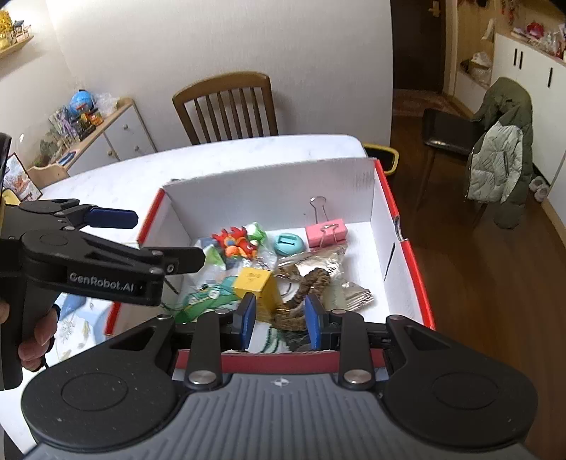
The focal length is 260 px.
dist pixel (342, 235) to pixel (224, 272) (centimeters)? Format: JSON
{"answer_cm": 15.2}

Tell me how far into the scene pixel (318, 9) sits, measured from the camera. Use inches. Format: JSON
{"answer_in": 30.4}

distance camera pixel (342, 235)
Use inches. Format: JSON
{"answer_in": 12.9}

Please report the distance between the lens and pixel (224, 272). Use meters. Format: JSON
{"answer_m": 0.307}

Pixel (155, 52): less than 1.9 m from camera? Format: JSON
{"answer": true}

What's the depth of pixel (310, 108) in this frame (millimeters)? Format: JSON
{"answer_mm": 1147}

